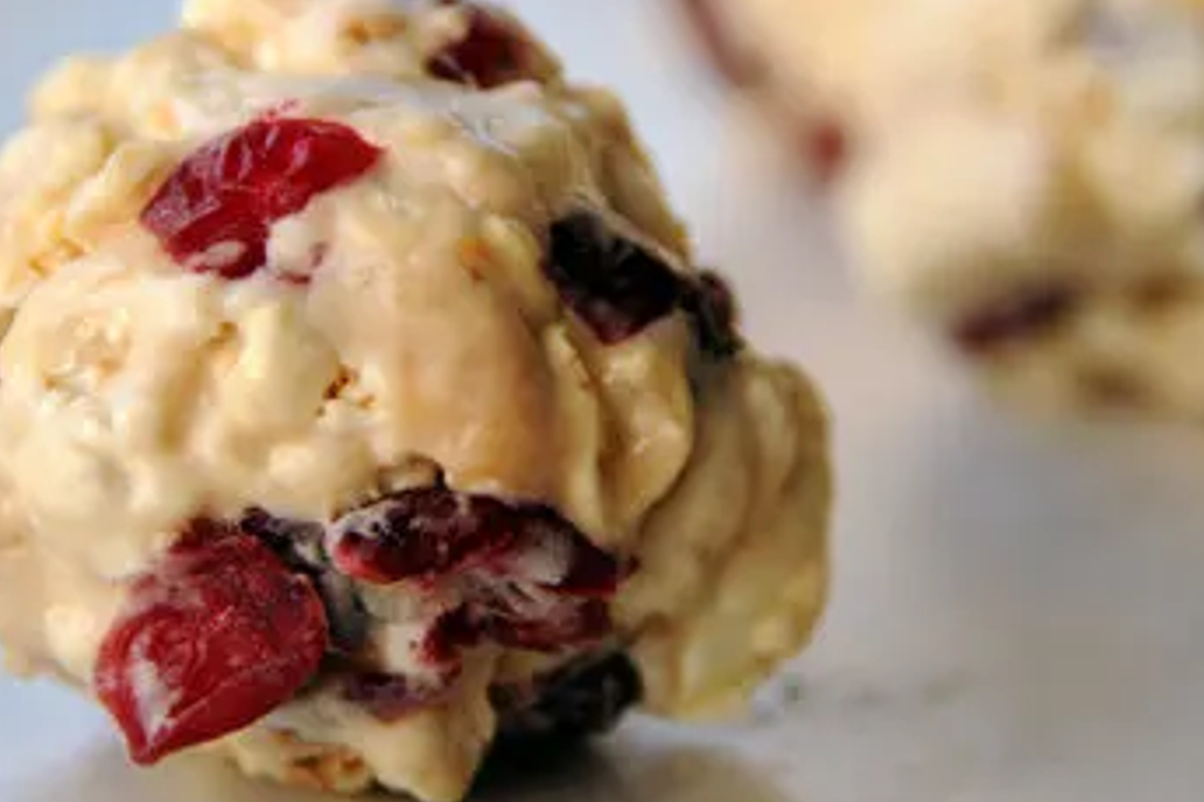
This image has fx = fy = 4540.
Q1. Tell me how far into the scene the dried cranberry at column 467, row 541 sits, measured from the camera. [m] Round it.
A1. Estimated at 0.22 metres.

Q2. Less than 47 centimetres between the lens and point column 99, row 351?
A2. Yes

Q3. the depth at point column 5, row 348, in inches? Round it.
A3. About 9 inches from the camera.

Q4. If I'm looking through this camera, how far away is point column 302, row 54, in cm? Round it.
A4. Close to 24 centimetres.

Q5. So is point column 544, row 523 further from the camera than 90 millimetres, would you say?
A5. Yes

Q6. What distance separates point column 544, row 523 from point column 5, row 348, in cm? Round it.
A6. The distance is about 3 centimetres.

